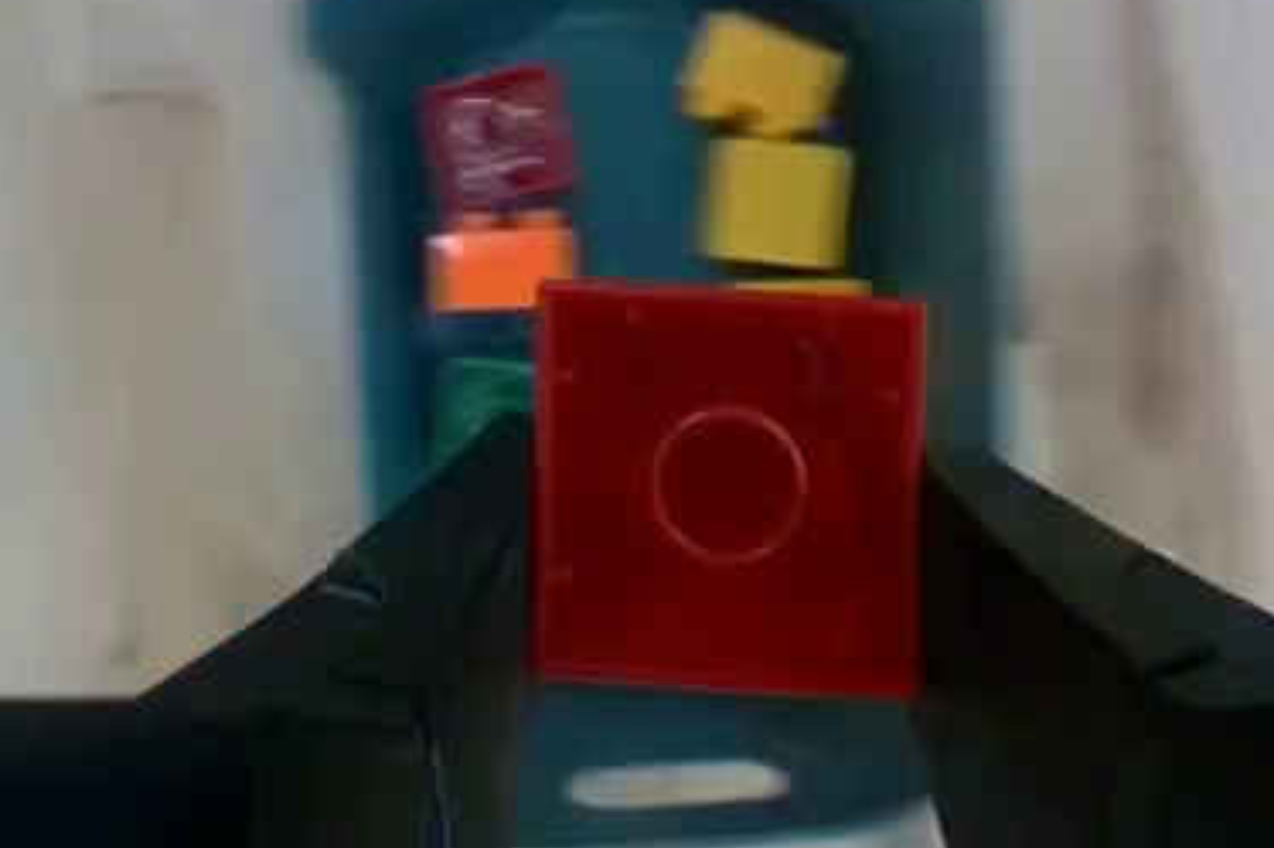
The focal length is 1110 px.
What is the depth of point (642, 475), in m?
0.09
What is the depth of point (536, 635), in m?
0.09
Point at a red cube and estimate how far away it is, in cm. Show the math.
Location: (727, 488)
Edges: (721, 692), (737, 291)
Size in pixels = √((737 − 721)² + (692 − 291)²) = 401 px
Real size ≈ 3.2 cm
Distance from the camera = focal length × real size ÷ size in pixels = 1110 × 3.2 ÷ 401 = 8.9 cm
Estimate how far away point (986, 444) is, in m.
0.25
